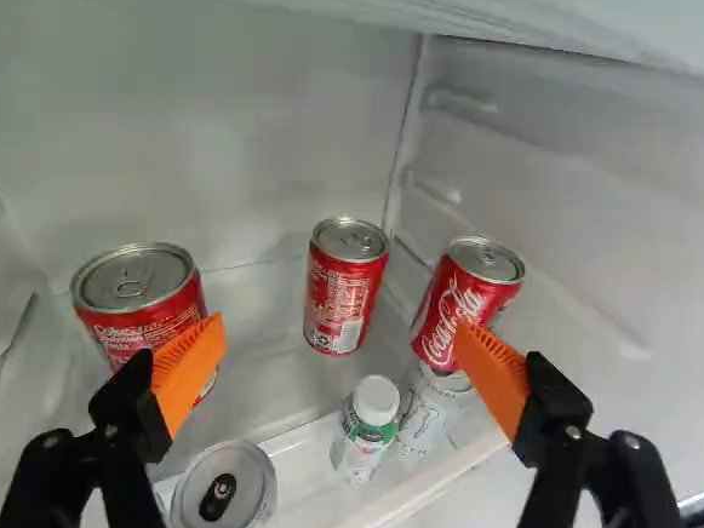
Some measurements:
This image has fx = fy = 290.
Operator: Is the red can at <342, 286>'s width under 3 inches? (Y/N)
Robot: Y
Operator: How far is the pale can at <428, 415> from me, looking through this camera, in inches?
Robot: 10.7
Operator: Measure the red can at <342, 286> for me, longest side. Use inches.
Robot: 4.1
Operator: What depth would a depth sensor at the camera report for the green-capped bottle, in inches?
Robot: 10.0
